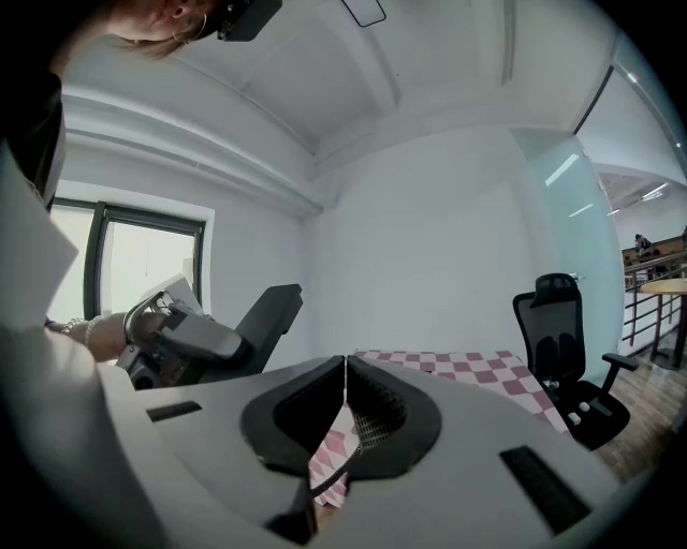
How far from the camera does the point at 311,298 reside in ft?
6.105

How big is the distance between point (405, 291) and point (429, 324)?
13.65 inches

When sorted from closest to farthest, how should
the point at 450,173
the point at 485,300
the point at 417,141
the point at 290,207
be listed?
the point at 485,300 < the point at 450,173 < the point at 417,141 < the point at 290,207

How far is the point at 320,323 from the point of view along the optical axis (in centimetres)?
179.1

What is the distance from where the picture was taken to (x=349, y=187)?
164.5 cm

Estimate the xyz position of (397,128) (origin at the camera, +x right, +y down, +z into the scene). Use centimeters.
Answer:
(60.2, -165.3, 140.2)

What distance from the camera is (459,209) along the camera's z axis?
110.0 centimetres

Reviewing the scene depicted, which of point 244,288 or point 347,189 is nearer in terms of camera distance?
point 244,288

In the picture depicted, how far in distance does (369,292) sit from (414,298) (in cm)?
41.3

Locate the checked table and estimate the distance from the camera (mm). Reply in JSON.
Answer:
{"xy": [462, 365], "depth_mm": 522}

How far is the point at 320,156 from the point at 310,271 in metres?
1.666

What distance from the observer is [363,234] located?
1.545m

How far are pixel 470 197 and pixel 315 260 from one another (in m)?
1.647

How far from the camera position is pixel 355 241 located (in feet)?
5.197

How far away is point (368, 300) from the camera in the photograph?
1.501 meters

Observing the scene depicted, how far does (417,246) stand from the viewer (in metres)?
1.288

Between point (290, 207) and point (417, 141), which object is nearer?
point (417, 141)

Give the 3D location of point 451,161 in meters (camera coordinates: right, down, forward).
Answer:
(0.947, -1.006, 1.104)
